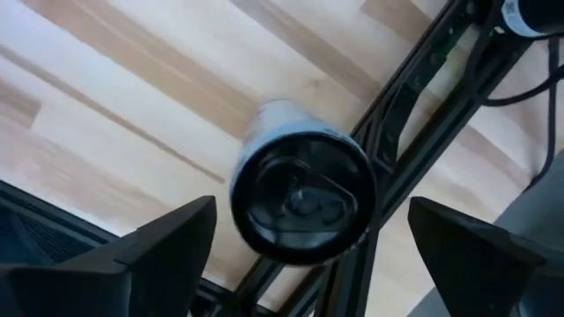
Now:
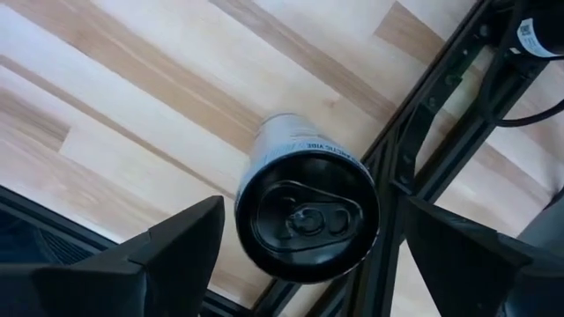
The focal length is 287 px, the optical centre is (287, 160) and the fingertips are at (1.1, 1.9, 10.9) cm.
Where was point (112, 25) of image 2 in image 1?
out of view
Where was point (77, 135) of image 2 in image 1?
[50, 111]
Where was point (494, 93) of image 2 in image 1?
[479, 73]
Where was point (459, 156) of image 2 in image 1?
[443, 136]
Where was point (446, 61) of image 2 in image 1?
[431, 39]
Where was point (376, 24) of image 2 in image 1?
[364, 0]
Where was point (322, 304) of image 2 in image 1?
[303, 286]
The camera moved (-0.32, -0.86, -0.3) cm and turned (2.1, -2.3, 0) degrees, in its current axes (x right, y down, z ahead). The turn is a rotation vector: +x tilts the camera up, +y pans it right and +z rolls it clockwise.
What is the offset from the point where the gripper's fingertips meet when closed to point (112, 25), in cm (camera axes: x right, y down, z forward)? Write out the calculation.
In image 1: out of view, so can't triangulate
Depth by eye ~ 21.9 cm
Right of the camera ~ -13.6 cm
Down from the camera ~ -10.4 cm
Offset = (right, down, depth) - fingertips = (-13.6, -10.4, 21.9) - (1.1, 1.9, 10.9) = (-14.7, -12.3, 11.0) cm
Would the fingertips close on that exact spot? no
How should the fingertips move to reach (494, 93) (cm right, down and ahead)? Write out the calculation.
In image 1: (479, 73)
Lens distortion: small, but the parallax is too slight for a reliable depth
Depth by eye ~ 24.9 cm
Right of the camera ~ 18.2 cm
Down from the camera ~ -5.8 cm
Offset = (right, down, depth) - fingertips = (18.2, -5.8, 24.9) - (1.1, 1.9, 10.9) = (17.1, -7.7, 14.0) cm
Would the fingertips close on that exact spot? no
